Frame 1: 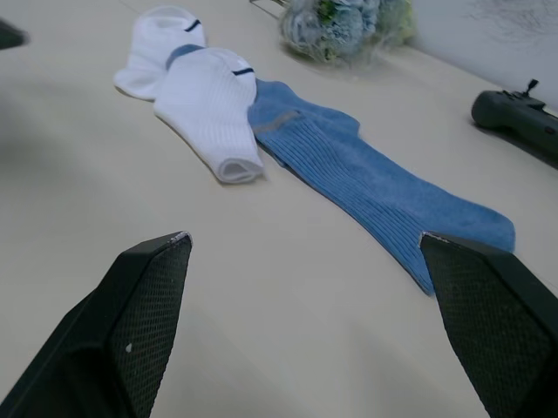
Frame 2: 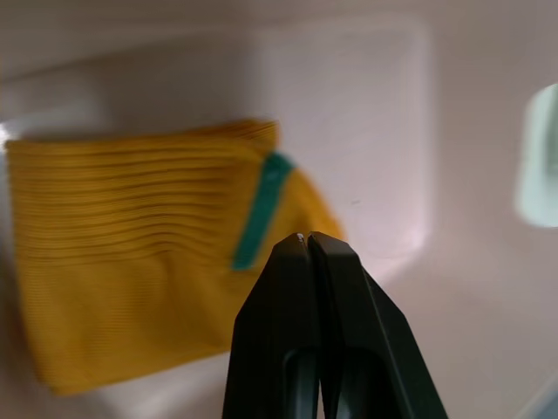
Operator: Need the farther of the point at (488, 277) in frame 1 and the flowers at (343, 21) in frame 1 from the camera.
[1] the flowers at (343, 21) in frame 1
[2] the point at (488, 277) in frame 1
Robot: [1]
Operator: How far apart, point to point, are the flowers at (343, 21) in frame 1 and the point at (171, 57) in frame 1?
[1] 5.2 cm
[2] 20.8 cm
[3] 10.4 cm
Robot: [2]
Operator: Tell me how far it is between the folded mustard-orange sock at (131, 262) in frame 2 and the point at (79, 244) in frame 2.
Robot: 1.8 cm.
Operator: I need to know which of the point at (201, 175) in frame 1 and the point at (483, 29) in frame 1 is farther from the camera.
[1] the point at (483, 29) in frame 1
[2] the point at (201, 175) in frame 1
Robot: [1]
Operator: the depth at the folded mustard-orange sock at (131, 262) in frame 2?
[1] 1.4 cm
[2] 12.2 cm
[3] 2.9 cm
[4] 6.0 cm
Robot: [2]
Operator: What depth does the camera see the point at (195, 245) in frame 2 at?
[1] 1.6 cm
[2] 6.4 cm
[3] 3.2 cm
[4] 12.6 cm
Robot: [4]
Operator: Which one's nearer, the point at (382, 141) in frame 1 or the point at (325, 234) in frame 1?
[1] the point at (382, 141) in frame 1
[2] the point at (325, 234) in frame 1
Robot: [2]
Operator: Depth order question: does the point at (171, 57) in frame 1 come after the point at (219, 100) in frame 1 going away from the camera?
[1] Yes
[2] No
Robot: [1]
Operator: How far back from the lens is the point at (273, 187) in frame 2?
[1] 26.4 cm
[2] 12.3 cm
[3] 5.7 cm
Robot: [2]
